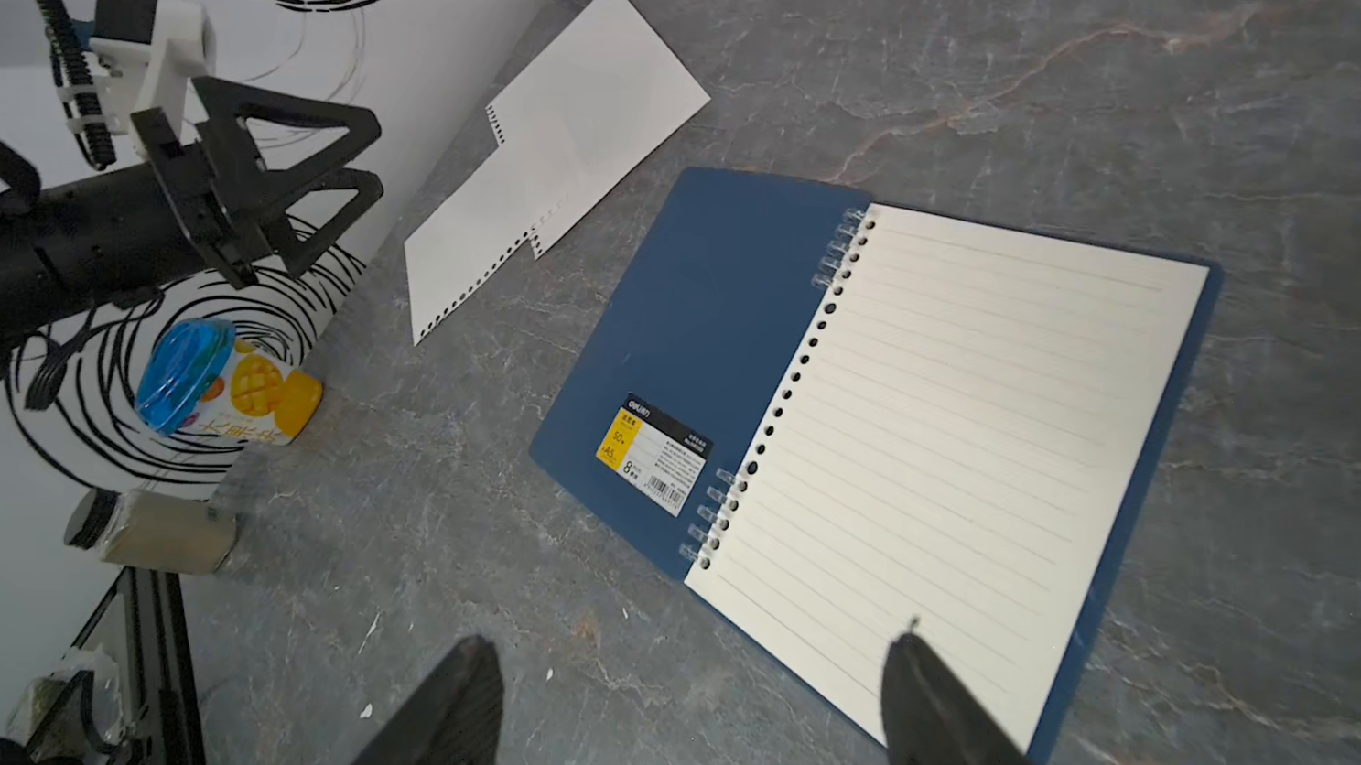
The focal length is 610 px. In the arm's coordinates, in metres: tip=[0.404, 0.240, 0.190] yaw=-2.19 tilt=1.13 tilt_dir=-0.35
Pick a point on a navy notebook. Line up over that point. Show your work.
Navy notebook: at (714, 338)
Going straight down, the gripper lands at: (932, 720)
Offset right in the image ≈ -0.083 m
Offset up in the image ≈ 0.175 m
Image right, in the arm's axes = (cos(yaw), sin(yaw)) = (cos(-2.19), sin(-2.19)) = (-0.580, -0.814)
Image up, in the arm's axes = (-sin(yaw), cos(yaw)) = (0.814, -0.580)
Move = offset right · image right + offset up · image up = -0.083 · (-0.580, -0.814) + 0.175 · (0.814, -0.580) = (0.191, -0.034) m
Target = tip + move = (0.404, 0.240) + (0.191, -0.034) = (0.595, 0.206) m
Distance to move = √(0.191² + (-0.034)²) = 0.194 m
Lined up already (within 0.02 m)? 0.194 ≥ 0.02, so no
